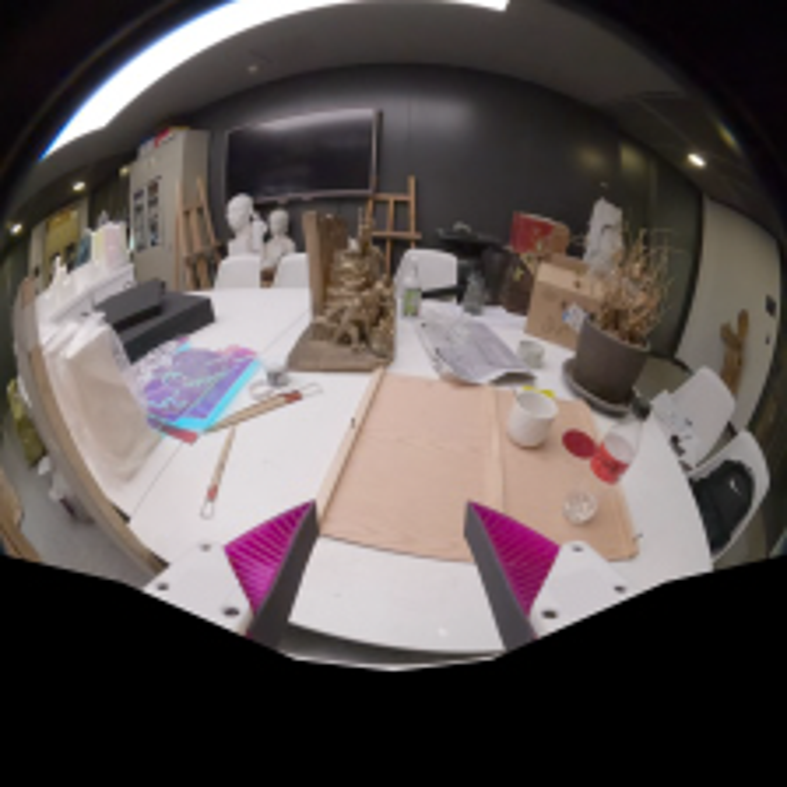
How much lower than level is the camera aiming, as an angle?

~36°

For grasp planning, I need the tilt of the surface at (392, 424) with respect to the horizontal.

~1°

